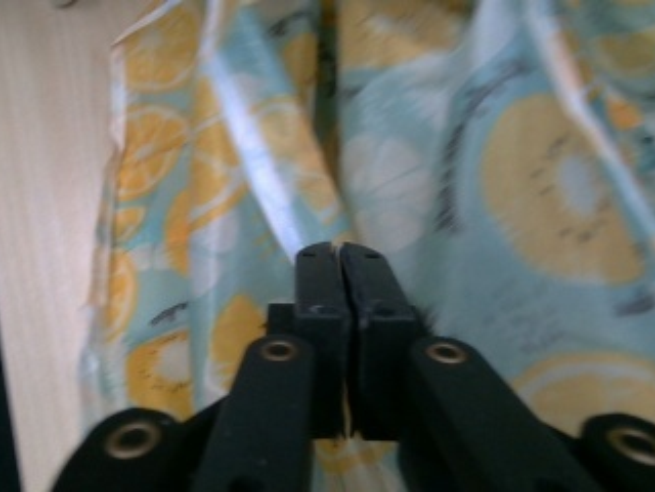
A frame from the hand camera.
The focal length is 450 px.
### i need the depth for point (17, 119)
~0.204m.

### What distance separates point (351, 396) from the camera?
~0.080m.

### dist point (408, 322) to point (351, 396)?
~0.018m.

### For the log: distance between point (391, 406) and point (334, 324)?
~0.017m.

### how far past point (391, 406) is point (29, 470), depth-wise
~0.076m.

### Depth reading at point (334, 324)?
~0.074m.

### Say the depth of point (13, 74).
~0.214m.

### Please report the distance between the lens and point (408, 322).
~0.073m.

